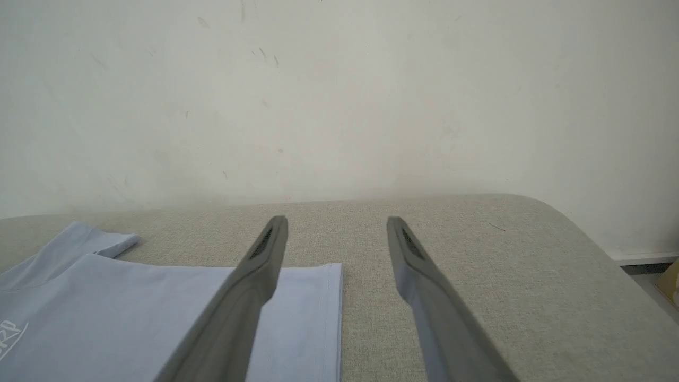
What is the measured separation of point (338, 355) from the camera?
0.704ft

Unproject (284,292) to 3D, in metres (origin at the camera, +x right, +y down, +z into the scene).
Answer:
(-0.055, 0.104, 0.266)

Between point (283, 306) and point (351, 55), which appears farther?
point (351, 55)

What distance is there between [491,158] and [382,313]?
397mm

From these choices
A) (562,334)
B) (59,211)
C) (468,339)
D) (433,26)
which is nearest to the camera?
(468,339)

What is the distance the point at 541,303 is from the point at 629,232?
0.61 m

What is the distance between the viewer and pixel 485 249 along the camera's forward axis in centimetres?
31.0

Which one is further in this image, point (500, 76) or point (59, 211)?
point (59, 211)

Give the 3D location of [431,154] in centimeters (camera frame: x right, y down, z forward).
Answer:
(17.5, -6.8, 49.8)

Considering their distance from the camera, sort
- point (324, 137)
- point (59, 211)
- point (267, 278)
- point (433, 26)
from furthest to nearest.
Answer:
point (59, 211)
point (324, 137)
point (433, 26)
point (267, 278)

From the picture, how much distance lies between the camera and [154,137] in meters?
0.51

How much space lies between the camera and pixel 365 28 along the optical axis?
14.92 inches

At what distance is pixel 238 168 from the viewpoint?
0.54m

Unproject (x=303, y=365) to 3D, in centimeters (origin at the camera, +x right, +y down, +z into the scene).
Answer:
(-2.8, 14.1, 20.8)

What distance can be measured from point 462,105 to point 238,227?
409 mm

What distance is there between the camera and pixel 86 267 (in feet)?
1.04

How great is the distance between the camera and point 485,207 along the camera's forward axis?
1.268ft

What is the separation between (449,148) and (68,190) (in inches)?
34.28

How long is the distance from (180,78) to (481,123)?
20.56 inches

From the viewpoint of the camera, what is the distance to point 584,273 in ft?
0.90

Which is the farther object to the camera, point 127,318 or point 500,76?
point 500,76

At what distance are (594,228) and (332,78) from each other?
2.236ft

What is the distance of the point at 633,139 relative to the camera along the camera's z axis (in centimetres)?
46.0
